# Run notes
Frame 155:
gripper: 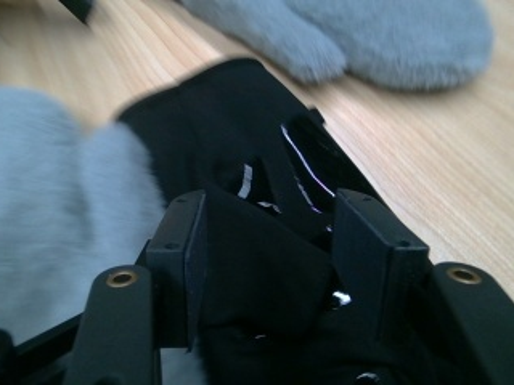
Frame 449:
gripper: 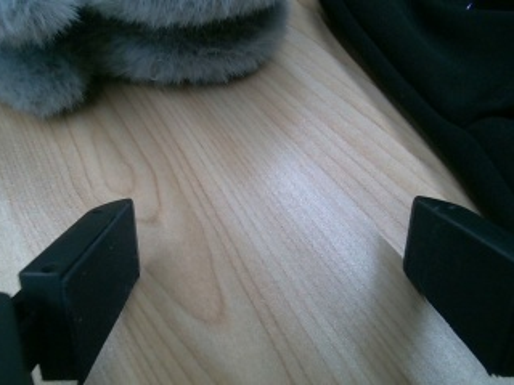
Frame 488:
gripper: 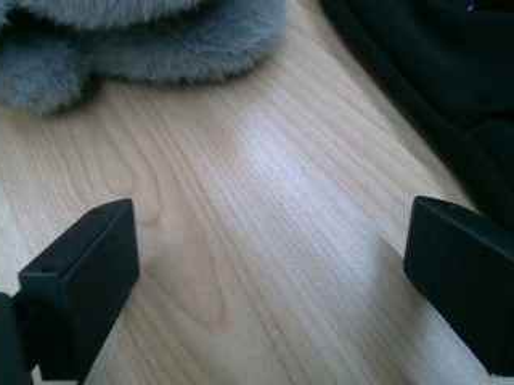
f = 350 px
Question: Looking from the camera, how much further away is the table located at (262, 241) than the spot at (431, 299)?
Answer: 0.9 in

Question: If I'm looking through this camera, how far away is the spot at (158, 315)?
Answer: 3.7 in

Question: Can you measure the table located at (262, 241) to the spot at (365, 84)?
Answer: 3.1 in

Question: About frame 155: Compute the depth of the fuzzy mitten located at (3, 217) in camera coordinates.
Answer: 4.6 in

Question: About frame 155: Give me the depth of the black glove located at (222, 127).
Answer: 6.5 in

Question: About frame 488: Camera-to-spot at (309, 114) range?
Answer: 5.2 in

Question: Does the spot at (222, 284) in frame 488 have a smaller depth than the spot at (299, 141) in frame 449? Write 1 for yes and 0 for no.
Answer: 1

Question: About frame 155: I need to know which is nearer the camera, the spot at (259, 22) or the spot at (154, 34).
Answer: The spot at (259, 22)

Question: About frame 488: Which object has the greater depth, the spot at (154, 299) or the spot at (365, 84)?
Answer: The spot at (365, 84)

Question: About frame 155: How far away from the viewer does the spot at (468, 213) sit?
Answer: 6.2 in

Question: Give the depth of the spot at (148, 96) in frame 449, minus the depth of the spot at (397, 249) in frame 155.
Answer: 2.5 in

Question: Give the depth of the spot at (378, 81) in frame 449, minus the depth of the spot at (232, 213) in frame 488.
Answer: 1.2 in

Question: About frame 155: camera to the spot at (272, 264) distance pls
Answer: 4.6 in

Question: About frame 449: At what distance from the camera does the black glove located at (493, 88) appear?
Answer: 4.9 in

